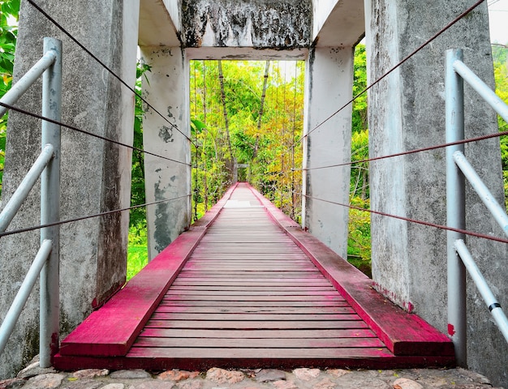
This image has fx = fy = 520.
<question>Checking: how far is the metal railing pipe at x=51, y=208 from my camera right now?
(A) 1.71 m (B) 3.64 m (C) 0.38 m (D) 0.80 m</question>
<answer>A</answer>
<question>Checking: how far is the concrete support post at x=167, y=146 from my camera right now?
(A) 43.85 m (B) 9.66 m (C) 20.58 m (D) 4.53 m</question>
<answer>D</answer>
<question>Checking: how far is the spot at pixel x=428, y=85 from my camera right now?
(A) 4.46 m (B) 2.11 m (C) 1.00 m</question>
<answer>B</answer>
<question>Checking: how far is the white metal handrail at x=458, y=205 from my camera right now?
(A) 1.75 m (B) 3.64 m (C) 15.75 m (D) 7.58 m</question>
<answer>A</answer>
<question>Checking: how far is the spot at pixel x=71, y=142 from my camera right now?
(A) 7.13 m (B) 3.87 m (C) 2.10 m (D) 13.15 m</question>
<answer>C</answer>
<question>Checking: how far is the spot at pixel x=88, y=228 from my camera right now?
(A) 1.31 m (B) 2.09 m</question>
<answer>B</answer>
<question>Would you say the spot at pixel x=290, y=14 sits under 2 m away from the camera?
(A) No (B) Yes</question>
<answer>A</answer>
<question>what's the real distance the concrete support post at x=167, y=146 to the white metal handrail at x=458, y=205
(A) 6.91 m (B) 3.16 m</question>
<answer>B</answer>
